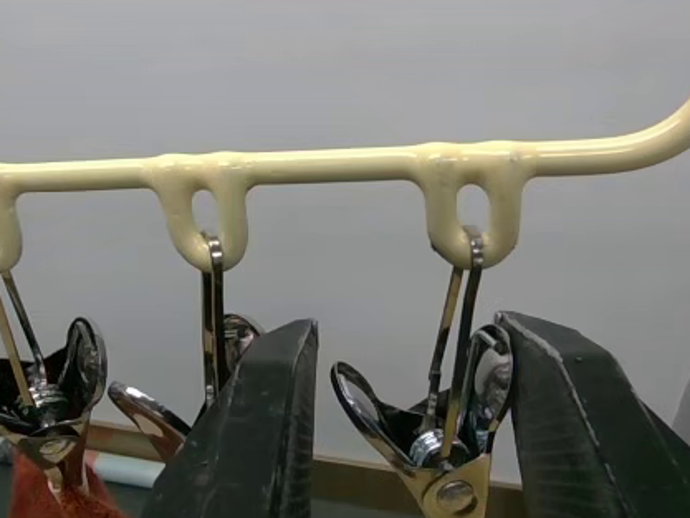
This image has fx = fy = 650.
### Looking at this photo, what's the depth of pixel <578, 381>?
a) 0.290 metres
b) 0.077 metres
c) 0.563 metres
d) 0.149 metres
b

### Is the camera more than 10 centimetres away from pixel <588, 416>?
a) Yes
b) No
b

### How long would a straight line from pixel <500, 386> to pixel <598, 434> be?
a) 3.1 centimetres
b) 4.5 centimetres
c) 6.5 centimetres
a

